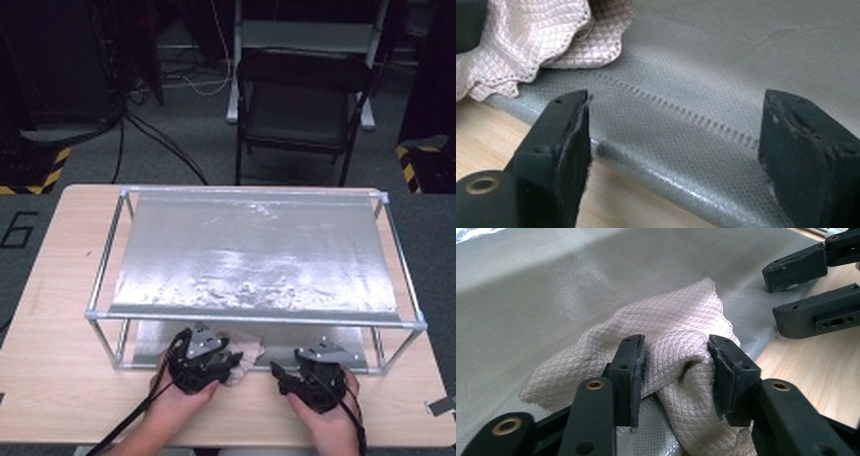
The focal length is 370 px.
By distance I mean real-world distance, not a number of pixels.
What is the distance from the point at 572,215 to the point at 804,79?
8.9 cm

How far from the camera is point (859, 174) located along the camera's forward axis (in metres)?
0.066

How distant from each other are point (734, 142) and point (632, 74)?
0.043 meters

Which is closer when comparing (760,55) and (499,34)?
(499,34)

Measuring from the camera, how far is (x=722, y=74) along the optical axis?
0.437 ft

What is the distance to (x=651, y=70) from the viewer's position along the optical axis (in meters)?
0.135

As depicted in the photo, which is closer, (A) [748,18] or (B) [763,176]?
(B) [763,176]

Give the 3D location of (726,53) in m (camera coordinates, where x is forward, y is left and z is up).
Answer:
(0.138, -0.025, 0.023)

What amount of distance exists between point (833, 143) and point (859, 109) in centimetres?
5.8

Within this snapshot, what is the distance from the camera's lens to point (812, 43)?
13.6 centimetres

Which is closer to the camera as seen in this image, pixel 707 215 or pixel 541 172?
pixel 541 172

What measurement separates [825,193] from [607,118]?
71 mm

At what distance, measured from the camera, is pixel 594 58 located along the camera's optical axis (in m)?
0.122

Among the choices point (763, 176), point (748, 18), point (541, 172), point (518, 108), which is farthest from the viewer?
point (748, 18)

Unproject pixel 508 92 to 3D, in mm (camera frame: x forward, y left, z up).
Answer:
(119, 49, 7)

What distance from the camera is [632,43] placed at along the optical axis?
0.145 m

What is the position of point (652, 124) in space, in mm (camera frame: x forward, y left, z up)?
(125, 2, -4)

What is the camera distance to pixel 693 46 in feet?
0.463

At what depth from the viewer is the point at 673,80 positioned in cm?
13.4

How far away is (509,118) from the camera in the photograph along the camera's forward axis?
0.403 ft

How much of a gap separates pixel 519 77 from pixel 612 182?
0.045m

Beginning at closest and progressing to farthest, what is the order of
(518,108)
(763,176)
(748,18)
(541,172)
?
1. (541,172)
2. (763,176)
3. (518,108)
4. (748,18)

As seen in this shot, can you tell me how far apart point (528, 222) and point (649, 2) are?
0.370 feet
